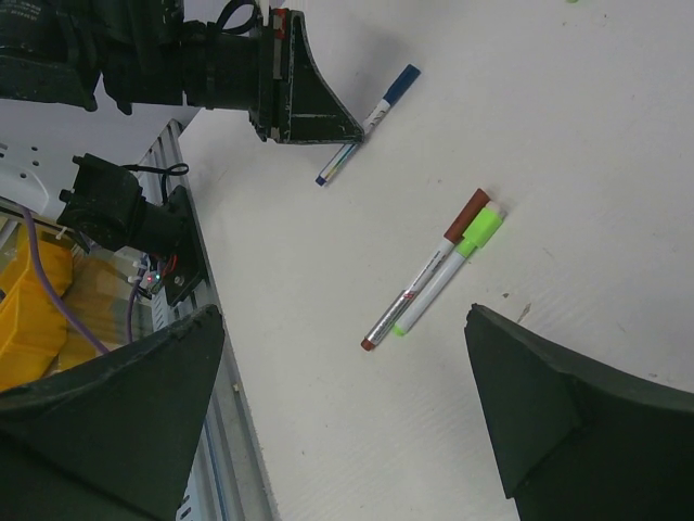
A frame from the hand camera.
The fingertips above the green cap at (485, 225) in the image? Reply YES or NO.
NO
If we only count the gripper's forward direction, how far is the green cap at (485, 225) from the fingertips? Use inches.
4.6 in
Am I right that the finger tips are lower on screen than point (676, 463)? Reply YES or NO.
NO
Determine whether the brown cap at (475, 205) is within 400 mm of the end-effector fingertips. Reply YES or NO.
YES
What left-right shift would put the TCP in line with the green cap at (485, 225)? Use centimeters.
9.2 cm to the right
